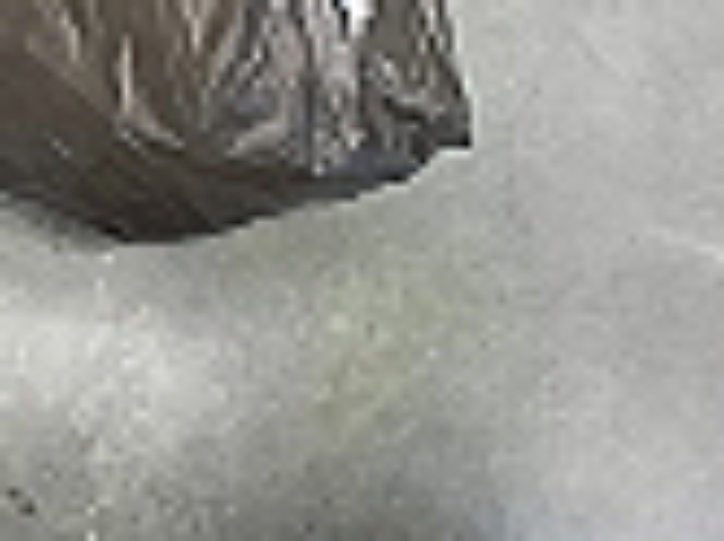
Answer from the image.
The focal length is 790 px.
For the spot at x=484, y=4 versus the trash bag near x=178, y=82, the deeper object is the spot at x=484, y=4.
The camera's distance to the spot at x=466, y=335 comes out to 0.88 m.
Comparing the spot at x=719, y=4 and the spot at x=510, y=536, the more distant object is the spot at x=719, y=4.
Between the spot at x=196, y=423 and the spot at x=527, y=4, the object deeper in the scene is the spot at x=527, y=4.
From where the picture was taken, the spot at x=170, y=475 is about 0.65 m away.
distance from the spot at x=527, y=4 to the trash bag near x=178, y=82 is roughly 0.65 m
The spot at x=719, y=4 and the spot at x=196, y=423 are 0.98 m apart.
